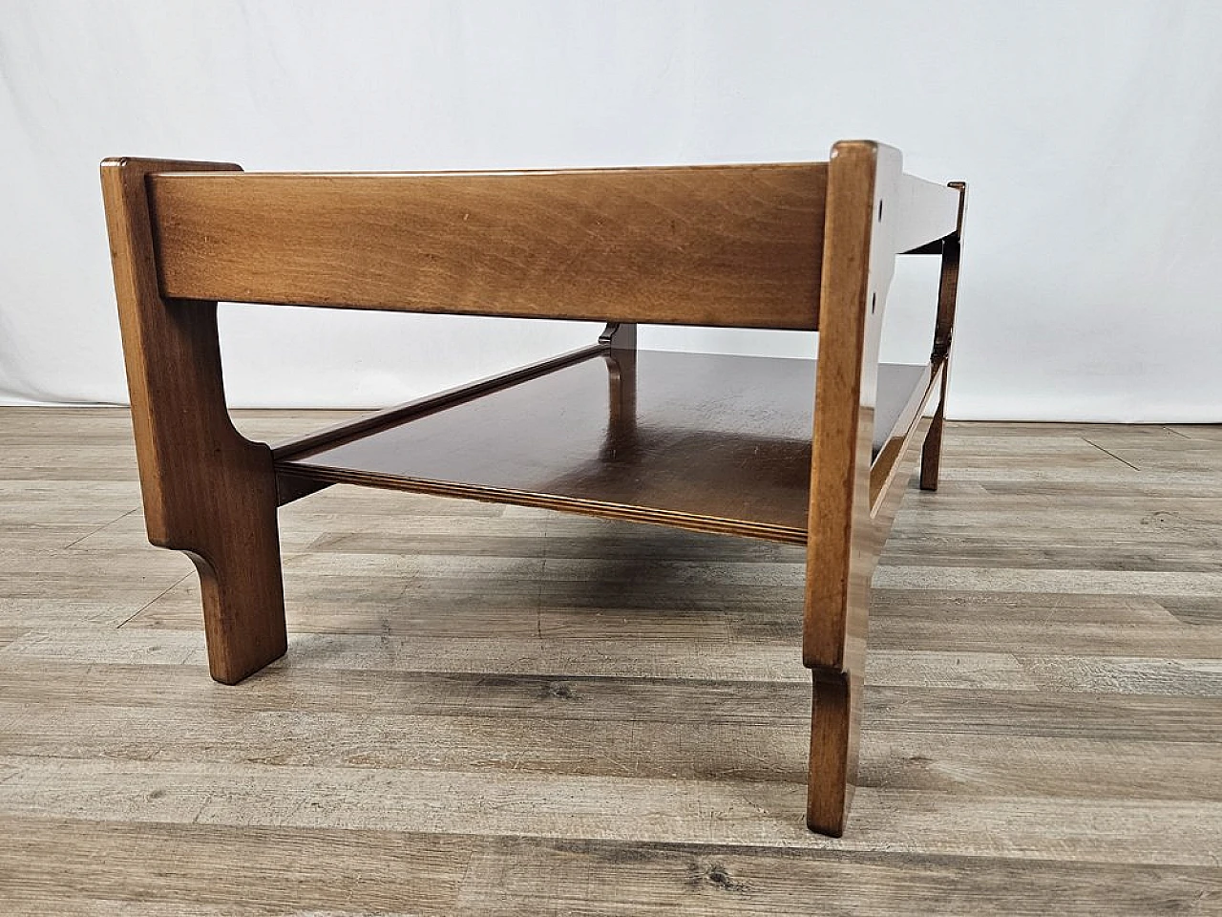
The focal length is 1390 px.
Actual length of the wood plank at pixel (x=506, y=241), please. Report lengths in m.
Measured end to end, the wood plank at pixel (x=506, y=241) is approximately 0.467 m.
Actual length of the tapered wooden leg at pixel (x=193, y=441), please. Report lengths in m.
Measured end to end, the tapered wooden leg at pixel (x=193, y=441) is approximately 0.448 m.
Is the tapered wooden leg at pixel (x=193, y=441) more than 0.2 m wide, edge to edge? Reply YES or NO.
NO
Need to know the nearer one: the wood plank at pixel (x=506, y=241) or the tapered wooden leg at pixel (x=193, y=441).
When the wood plank at pixel (x=506, y=241) and the tapered wooden leg at pixel (x=193, y=441) are compared by distance to the camera, the closer is the wood plank.
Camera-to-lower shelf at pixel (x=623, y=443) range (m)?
The range from the camera to the lower shelf at pixel (x=623, y=443) is 1.358 m.
